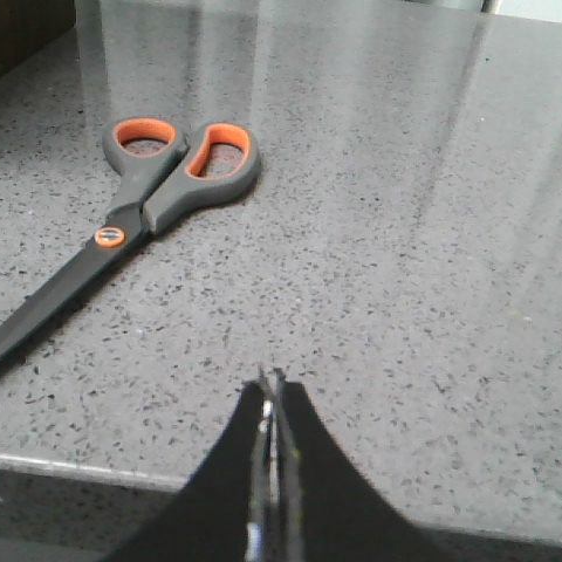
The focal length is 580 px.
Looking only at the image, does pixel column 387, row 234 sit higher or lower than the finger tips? Pixel column 387, row 234 is higher in the image.
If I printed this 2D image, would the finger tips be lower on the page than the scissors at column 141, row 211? Yes.
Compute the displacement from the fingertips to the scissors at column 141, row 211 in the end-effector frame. Shift 5.8 cm left, 0.6 cm up and 14.3 cm forward.
